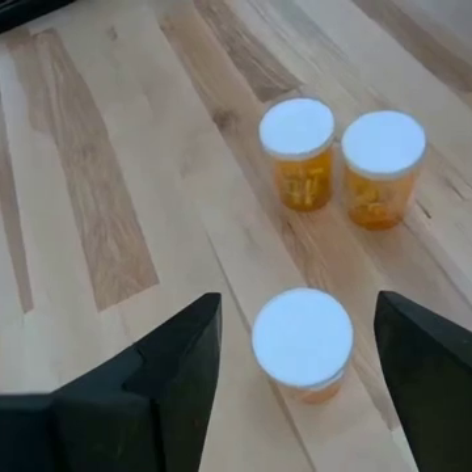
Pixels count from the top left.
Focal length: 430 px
pre-approach end effector alignment for the white cap at (383,139): right 58 millimeters; up 24 millimeters
